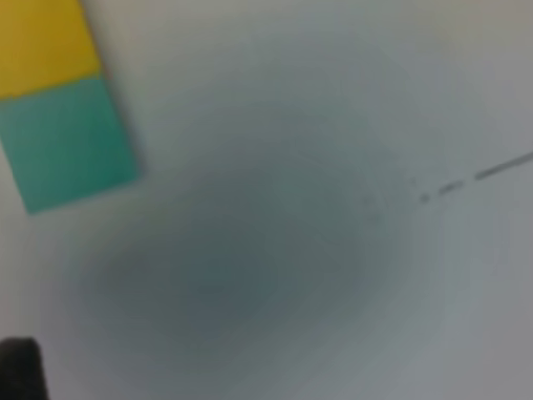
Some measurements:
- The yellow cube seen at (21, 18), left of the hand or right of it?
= left
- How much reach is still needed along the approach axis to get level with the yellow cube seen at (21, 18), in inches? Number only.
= 5.4
